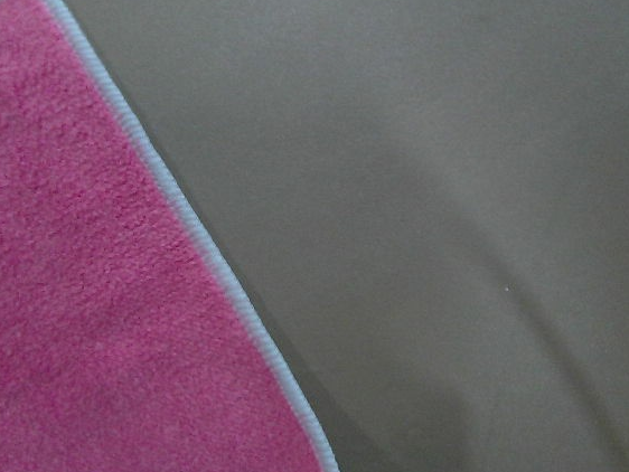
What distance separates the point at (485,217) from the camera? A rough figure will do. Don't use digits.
Eighteen centimetres.

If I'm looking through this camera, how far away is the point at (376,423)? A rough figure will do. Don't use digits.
Eighteen centimetres.

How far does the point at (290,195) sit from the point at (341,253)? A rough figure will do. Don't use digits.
Three centimetres.

